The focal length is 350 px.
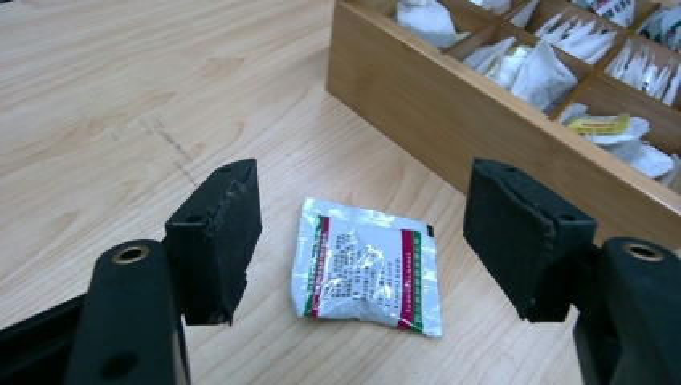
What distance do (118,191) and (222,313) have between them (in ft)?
0.568

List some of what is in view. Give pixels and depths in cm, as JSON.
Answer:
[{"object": "sachet", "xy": [368, 267], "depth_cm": 19.0}, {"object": "tabletop", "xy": [121, 97], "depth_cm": 25.6}]

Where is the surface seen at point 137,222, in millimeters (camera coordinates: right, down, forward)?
(-118, 17, 201)

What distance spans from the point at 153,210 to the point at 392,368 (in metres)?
0.161

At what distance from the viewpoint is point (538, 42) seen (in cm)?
21.3

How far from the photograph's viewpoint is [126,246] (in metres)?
0.074

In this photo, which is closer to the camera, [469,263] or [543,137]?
[543,137]

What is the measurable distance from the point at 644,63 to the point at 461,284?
0.192 metres

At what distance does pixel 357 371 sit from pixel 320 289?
1.70 inches

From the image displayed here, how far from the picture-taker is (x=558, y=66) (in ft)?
0.700

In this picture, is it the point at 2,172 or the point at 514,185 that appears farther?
the point at 2,172

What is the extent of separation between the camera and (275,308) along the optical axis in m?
0.183

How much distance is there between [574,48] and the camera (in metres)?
0.226

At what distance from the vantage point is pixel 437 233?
0.219 meters

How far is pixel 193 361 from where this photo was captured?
0.539 ft

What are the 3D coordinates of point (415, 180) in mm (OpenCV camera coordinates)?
(51, -9, 240)

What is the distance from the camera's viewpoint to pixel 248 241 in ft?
0.314

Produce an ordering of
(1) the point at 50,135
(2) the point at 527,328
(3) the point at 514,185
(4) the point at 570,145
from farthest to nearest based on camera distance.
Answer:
(1) the point at 50,135 > (2) the point at 527,328 > (4) the point at 570,145 > (3) the point at 514,185
